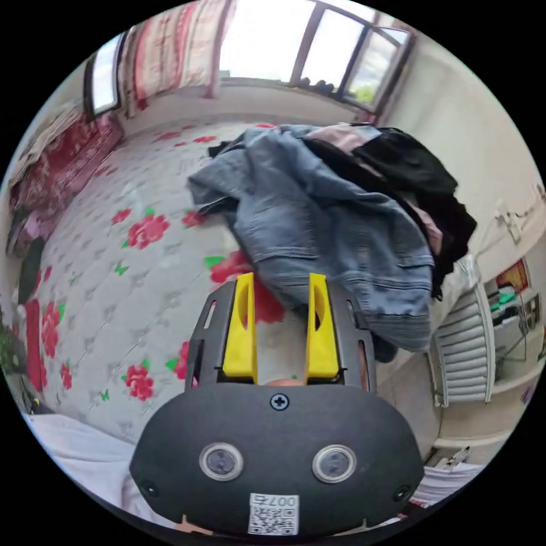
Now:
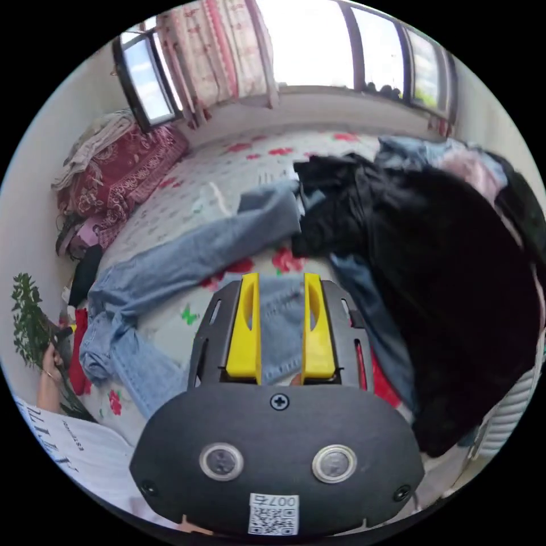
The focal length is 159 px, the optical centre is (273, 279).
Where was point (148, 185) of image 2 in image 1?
[84, 174]
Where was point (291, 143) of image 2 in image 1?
[216, 132]
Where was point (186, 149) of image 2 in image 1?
[121, 138]
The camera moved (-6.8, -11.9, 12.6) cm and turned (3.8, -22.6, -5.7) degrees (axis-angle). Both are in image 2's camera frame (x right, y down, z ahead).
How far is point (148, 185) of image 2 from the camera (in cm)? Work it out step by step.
Same point in image 1: (84, 174)
Lens distortion: too large to triangulate
Depth ≈ 75.2 cm
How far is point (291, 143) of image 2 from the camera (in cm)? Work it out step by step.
Same point in image 1: (216, 132)
Lens distortion: too large to triangulate
Depth ≈ 75.3 cm
